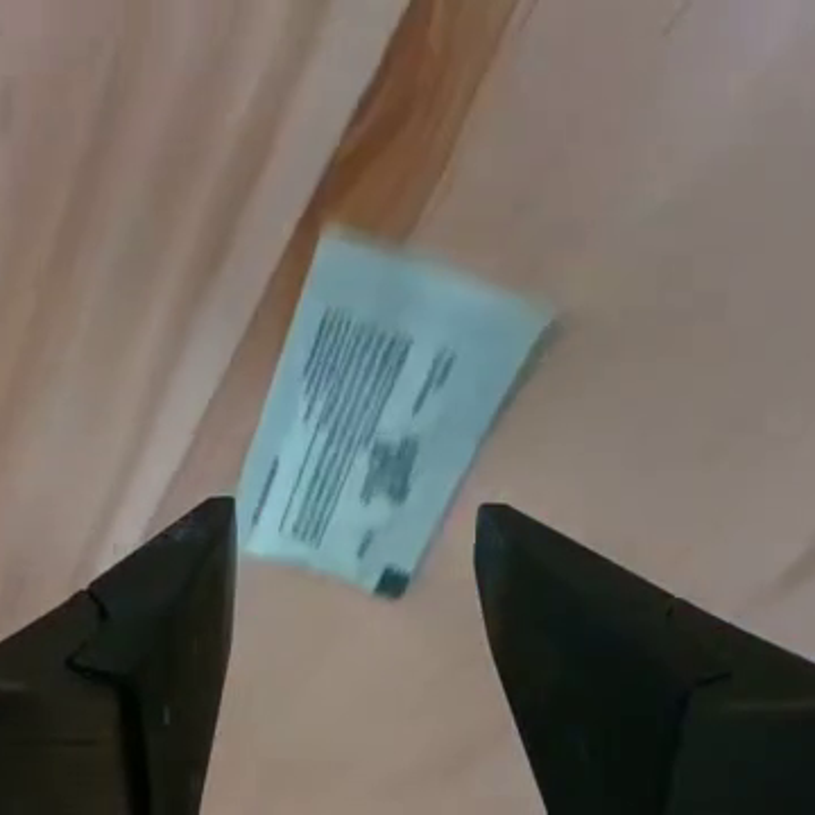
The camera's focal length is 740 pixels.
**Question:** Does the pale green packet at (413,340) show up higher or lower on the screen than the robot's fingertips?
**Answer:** higher

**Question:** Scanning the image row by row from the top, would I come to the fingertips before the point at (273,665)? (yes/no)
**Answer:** yes

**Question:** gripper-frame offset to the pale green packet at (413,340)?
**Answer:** 10 mm to the right, 23 mm up, 30 mm forward

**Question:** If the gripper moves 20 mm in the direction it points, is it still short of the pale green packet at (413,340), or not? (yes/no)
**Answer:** yes

